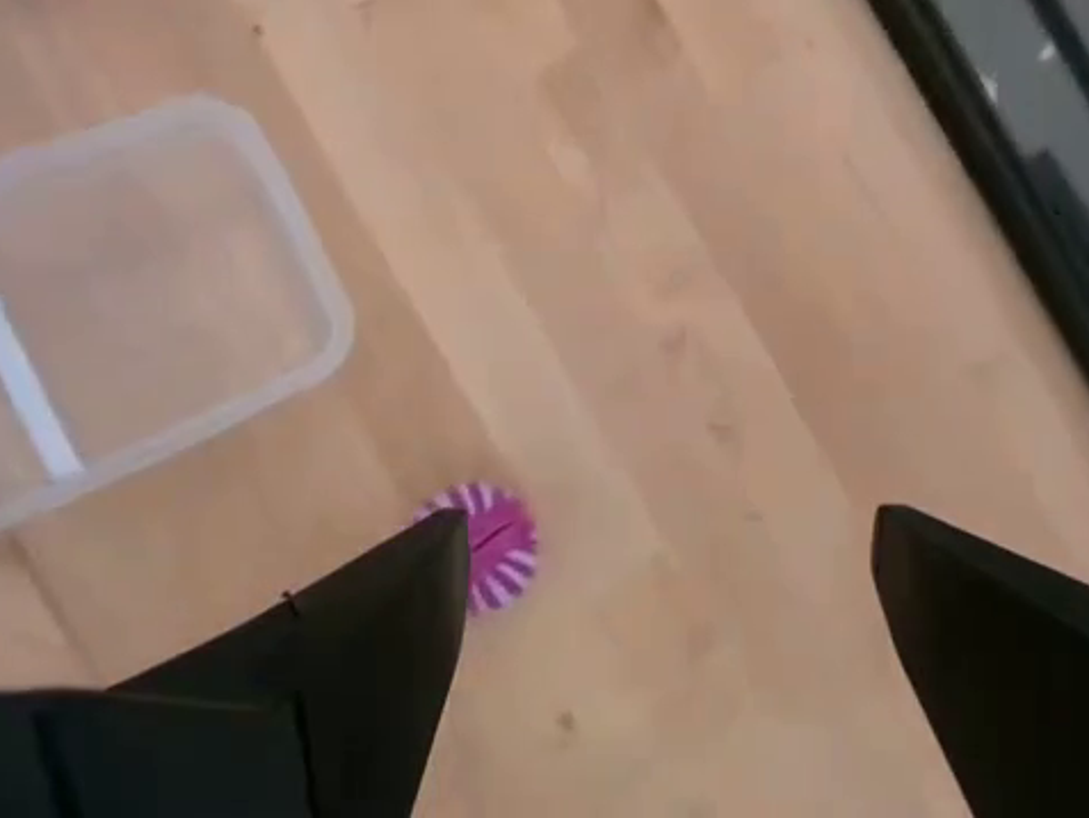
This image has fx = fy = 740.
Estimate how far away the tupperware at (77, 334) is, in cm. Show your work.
Actual size ≈ 15.0 cm
Edges: (11, 151), (128, 473)
Apparent size = √((128 - 11)² + (473 - 151)²) = 343 px
Distance = focal length × actual size / apparent size = 740 × 15.0 / 343 = 32.4 cm
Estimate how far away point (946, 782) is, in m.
0.37
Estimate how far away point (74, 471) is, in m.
0.31
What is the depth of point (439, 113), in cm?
35.7
